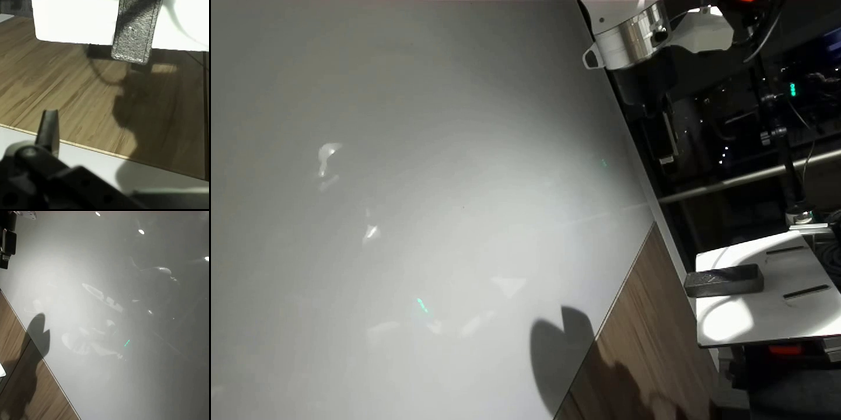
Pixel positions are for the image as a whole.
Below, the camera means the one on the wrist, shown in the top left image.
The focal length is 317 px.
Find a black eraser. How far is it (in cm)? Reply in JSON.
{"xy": [139, 10], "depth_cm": 38.6}
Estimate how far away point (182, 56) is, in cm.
119.1
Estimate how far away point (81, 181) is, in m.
0.091
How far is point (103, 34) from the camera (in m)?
0.439
